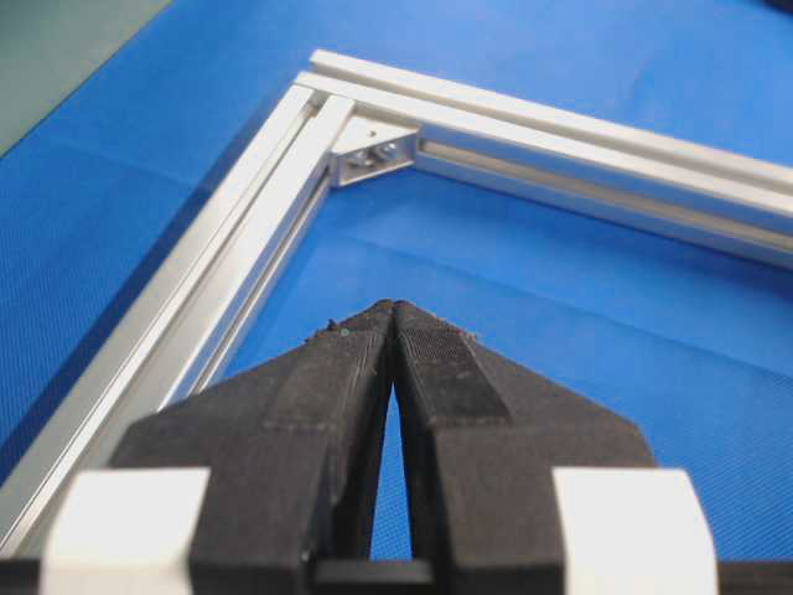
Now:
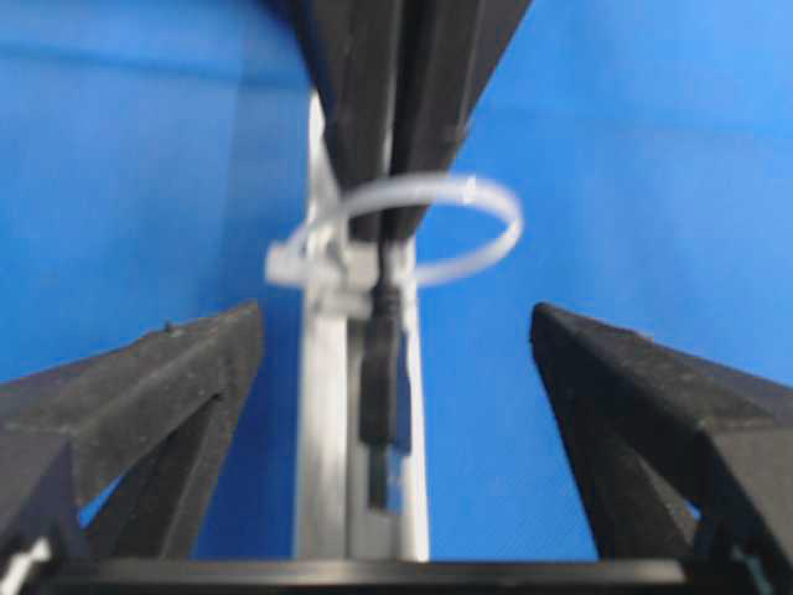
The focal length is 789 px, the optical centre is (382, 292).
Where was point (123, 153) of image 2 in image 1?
[748, 459]
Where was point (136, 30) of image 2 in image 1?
[746, 337]
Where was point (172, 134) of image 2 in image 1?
[790, 449]
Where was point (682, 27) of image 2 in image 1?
out of view
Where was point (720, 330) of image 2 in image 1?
out of view
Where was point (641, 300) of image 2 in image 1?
out of view
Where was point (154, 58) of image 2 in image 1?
[765, 368]
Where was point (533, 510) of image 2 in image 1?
out of view
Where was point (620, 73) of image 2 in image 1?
out of view
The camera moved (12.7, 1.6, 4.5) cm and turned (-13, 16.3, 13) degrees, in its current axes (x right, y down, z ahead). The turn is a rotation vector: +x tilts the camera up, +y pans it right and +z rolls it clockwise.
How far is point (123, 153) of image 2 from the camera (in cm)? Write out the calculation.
In image 1: (748, 459)
Lens distortion: small
Without the rotation = (748, 459) rotated by (13, -16.3, -13) degrees = (505, 218)
Shift in x = 505 - 123 = 382 px
Pixels from centre = 505 - 382 = 123 px
Depth = (focal length × move right - pixels from centre × move ahead) / shift = (789 × 12.7 - 123 × 4.5) / 382 = (10020.3 - 553.5) / 382 = 9466.8 / 382 = 24.8 cm
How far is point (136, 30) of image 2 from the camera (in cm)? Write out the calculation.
In image 1: (746, 337)
Lens distortion: small
Without the rotation = (746, 337) rotated by (13, -16.3, -13) degrees = (486, 107)
Shift in x = 486 - 136 = 350 px
Pixels from centre = 486 - 382 = 104 px
Depth = (focal length × move right - pixels from centre × move ahead) / shift = (789 × 12.7 - 104 × 4.5) / 350 = (10020.3 - 468) / 350 = 9552.3 / 350 = 27.3 cm
